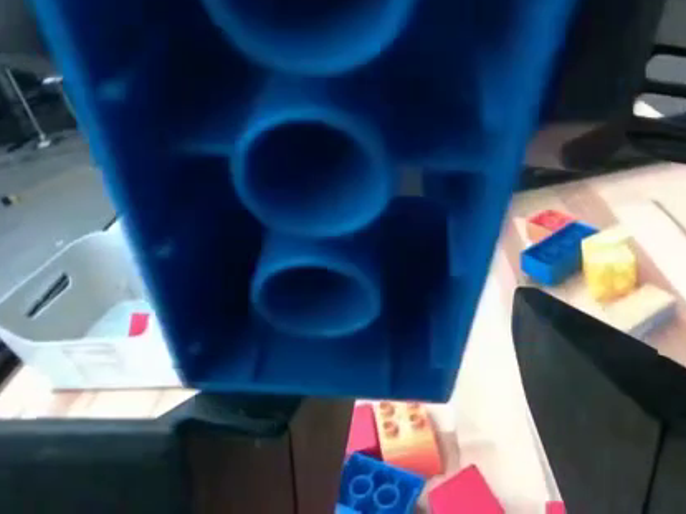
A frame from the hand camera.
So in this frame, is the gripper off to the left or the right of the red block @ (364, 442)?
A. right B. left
A
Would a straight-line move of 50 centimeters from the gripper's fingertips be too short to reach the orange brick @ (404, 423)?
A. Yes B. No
B
